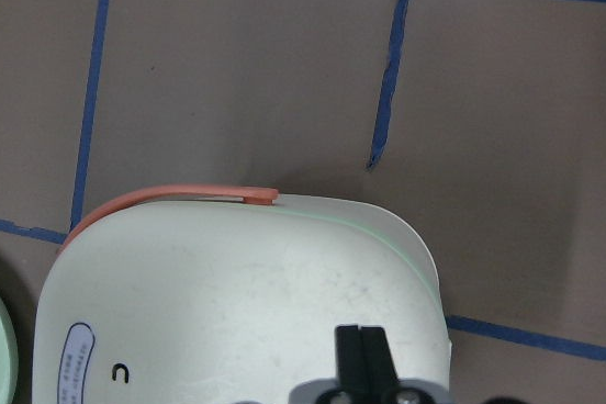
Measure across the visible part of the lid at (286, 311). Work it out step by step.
Physical span ≈ 18.0 cm
Edges: (37, 311), (442, 311)
Span in pixels = 442 - 37 = 405 px
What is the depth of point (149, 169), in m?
0.418
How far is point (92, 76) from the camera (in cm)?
42.8
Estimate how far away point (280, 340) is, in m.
0.199
